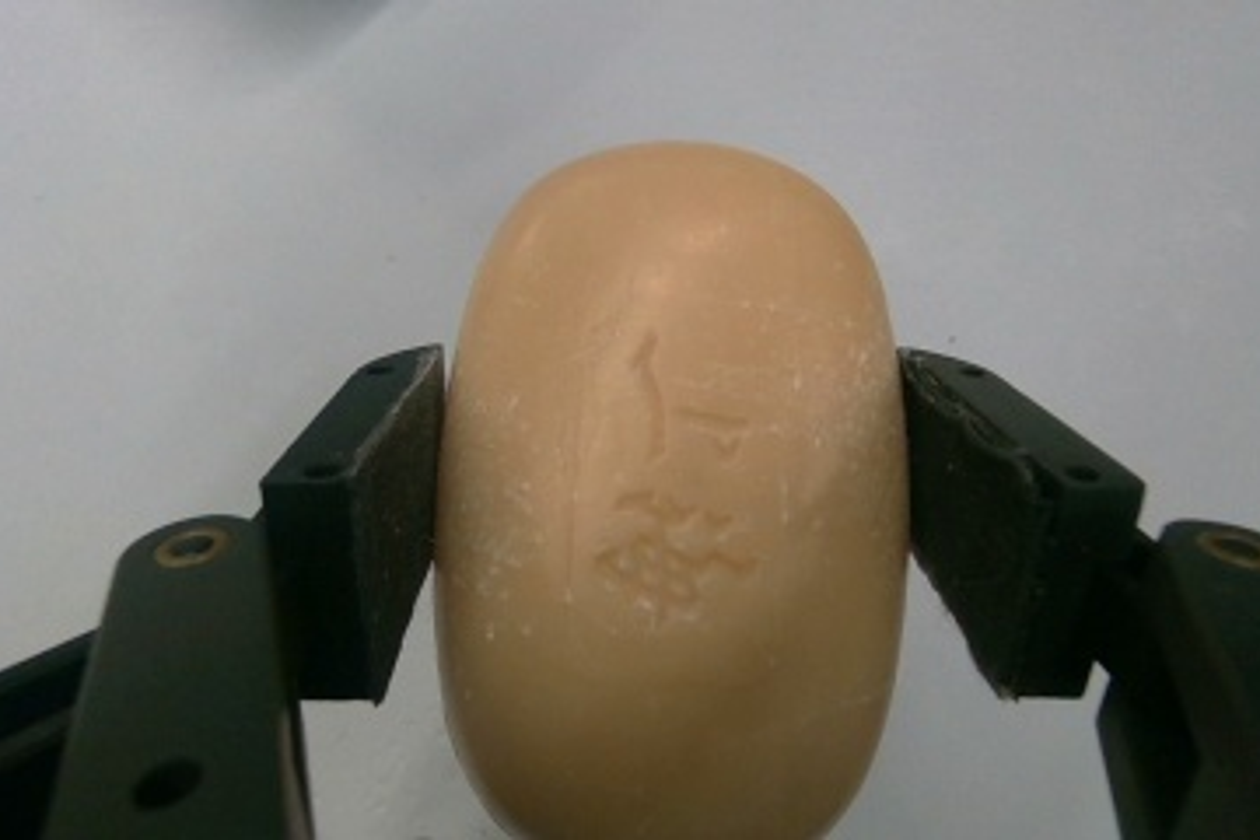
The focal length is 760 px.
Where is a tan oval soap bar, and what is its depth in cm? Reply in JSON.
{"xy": [673, 547], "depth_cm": 8.2}
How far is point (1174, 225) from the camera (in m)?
0.20
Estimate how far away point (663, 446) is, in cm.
8.4
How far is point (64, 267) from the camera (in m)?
0.20
